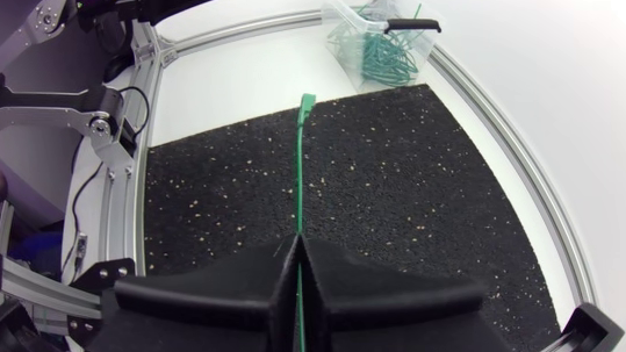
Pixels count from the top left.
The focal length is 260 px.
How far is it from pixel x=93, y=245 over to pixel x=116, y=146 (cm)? Approx. 18.3 centimetres.
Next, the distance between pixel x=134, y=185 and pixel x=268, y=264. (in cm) Approx. 40.8 centimetres.
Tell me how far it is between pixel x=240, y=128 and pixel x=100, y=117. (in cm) Approx. 24.4 centimetres.
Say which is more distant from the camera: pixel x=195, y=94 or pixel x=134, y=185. Pixel x=195, y=94.
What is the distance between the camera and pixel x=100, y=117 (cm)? Approx. 27.9 centimetres.
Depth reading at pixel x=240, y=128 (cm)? Approx. 45.0 centimetres.
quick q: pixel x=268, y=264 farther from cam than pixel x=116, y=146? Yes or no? No.
